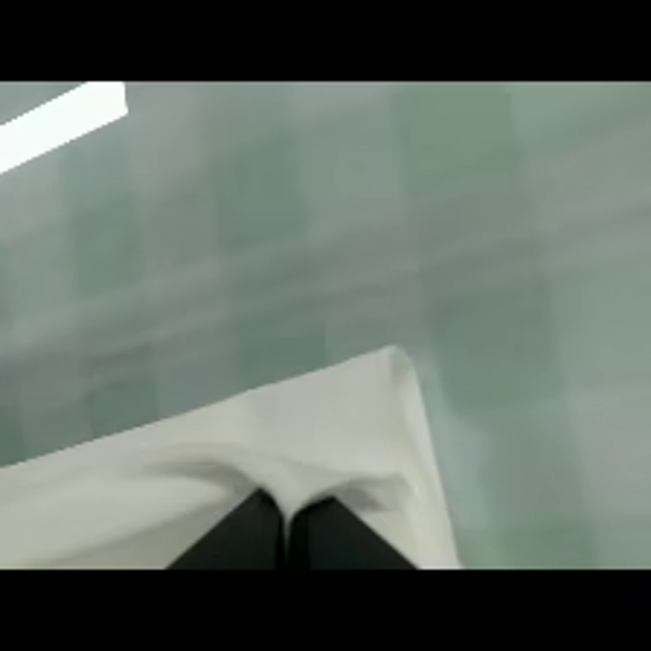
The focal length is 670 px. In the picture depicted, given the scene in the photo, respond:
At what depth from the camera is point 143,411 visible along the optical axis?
27.6cm

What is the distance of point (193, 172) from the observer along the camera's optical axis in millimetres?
270

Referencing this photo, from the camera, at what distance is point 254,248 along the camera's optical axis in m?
0.256

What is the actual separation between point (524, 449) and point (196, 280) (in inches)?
5.45

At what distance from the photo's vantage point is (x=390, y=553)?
139mm

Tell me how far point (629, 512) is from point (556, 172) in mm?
105

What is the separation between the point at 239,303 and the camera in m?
0.257

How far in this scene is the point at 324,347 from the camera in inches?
9.49

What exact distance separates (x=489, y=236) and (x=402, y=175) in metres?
0.038

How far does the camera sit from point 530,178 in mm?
212

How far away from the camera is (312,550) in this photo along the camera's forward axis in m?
0.151

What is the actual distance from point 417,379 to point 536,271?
0.051 meters

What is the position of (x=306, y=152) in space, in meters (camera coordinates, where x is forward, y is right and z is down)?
(0.247, 0.009, -0.078)

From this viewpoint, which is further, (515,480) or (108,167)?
(108,167)

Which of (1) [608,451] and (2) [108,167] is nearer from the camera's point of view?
(1) [608,451]

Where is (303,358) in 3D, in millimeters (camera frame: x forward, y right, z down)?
(245, 8, -1)

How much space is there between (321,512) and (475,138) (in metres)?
0.136

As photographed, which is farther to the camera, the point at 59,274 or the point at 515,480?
the point at 59,274

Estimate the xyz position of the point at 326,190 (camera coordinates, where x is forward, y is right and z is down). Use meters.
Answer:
(0.243, 0.016, -0.063)

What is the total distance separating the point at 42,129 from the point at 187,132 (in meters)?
0.080

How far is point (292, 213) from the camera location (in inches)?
9.79
